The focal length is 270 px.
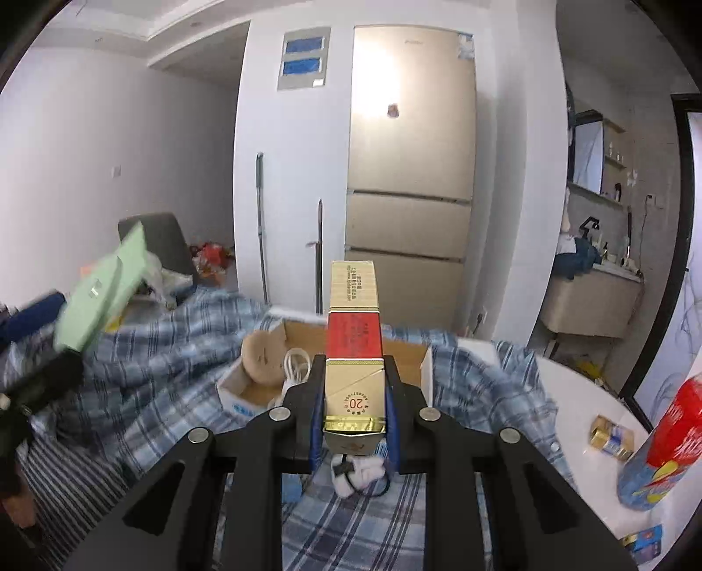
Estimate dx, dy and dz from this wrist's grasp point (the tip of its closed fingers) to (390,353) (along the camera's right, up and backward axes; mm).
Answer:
(60, -55, -271)

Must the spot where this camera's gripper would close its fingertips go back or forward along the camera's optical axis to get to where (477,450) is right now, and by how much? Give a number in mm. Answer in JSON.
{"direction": "back", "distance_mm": 68}

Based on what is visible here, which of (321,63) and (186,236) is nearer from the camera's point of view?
(321,63)

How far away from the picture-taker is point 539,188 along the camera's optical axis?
3.048ft

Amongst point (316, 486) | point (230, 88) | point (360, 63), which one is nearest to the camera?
point (316, 486)

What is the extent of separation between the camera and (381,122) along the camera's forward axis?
92.3 cm

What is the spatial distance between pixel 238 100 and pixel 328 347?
2.04 metres

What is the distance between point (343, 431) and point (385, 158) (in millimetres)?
1079

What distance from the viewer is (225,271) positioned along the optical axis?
2.85 metres

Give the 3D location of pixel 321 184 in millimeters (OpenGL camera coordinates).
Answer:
(-176, 669, -1558)

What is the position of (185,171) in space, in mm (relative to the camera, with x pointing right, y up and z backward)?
(-1921, 1418, -2497)

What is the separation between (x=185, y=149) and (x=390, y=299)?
292.8 cm

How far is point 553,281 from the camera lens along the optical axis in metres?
1.12

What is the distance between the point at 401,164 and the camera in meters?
0.97

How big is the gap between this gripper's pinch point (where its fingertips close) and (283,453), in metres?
0.07

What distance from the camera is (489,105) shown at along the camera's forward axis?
1.17 meters

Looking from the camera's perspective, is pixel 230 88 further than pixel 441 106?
Yes

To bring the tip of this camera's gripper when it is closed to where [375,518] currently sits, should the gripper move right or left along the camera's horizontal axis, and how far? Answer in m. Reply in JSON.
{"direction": "right", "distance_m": 0.022}

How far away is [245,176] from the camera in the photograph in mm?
1627

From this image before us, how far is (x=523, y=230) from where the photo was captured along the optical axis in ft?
3.36

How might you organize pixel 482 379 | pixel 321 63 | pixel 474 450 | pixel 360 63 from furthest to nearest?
pixel 321 63, pixel 360 63, pixel 482 379, pixel 474 450

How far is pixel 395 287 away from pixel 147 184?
8.870 feet

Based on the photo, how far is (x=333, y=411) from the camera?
89 millimetres

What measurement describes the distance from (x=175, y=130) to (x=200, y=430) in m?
3.38

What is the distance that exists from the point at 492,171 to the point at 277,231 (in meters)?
1.44

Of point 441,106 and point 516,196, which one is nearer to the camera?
point 441,106

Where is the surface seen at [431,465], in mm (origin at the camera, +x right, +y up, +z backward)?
(22, -48, -61)
